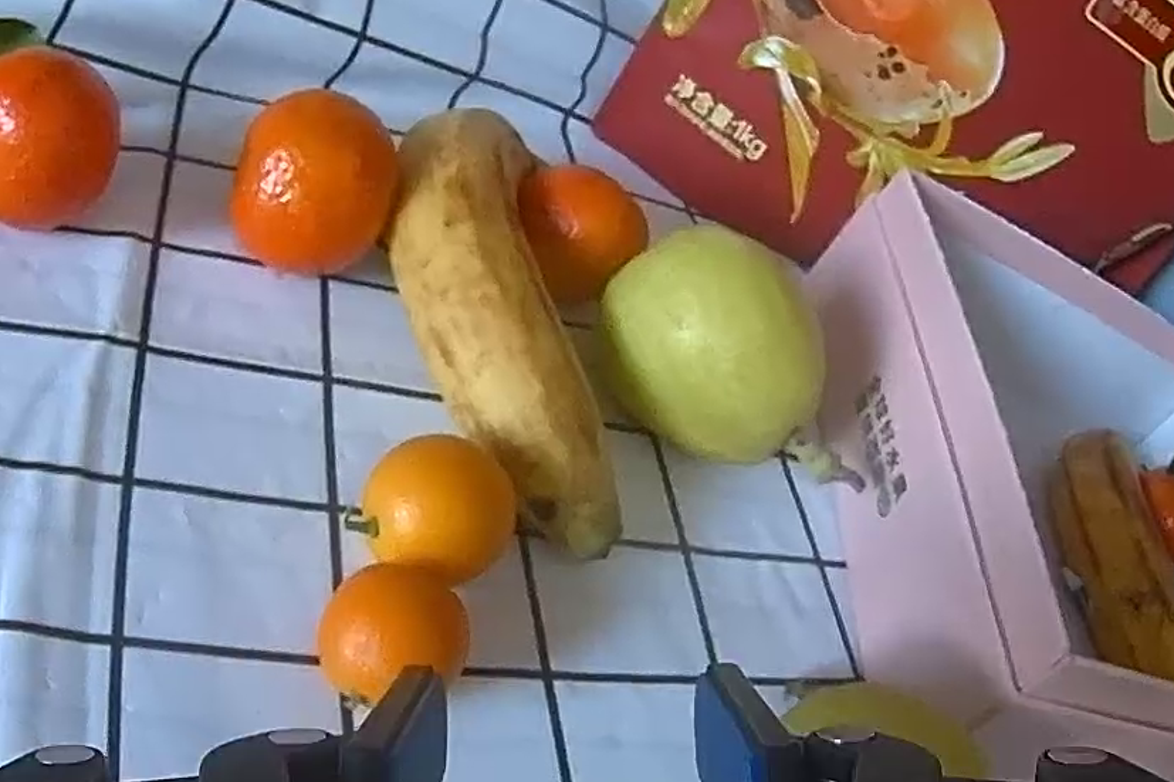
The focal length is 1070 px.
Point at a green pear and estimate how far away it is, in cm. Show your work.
Location: (713, 344)
Edge pixels: (636, 256), (795, 439)
Apparent size = sqrt((795 - 636)**2 + (439 - 256)**2) = 242 px
True size ~ 6.4 cm
Depth = focal length * true size / apparent size = 1070 * 6.4 / 242 = 28.3 cm
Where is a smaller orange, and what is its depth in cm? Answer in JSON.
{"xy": [581, 230], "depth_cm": 29.4}
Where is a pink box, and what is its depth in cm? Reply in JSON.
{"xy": [933, 476], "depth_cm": 27.7}
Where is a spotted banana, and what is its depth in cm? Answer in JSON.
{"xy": [500, 334], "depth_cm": 25.0}
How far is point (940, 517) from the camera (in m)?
0.27
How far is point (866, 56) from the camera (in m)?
0.34
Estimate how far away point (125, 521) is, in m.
0.21
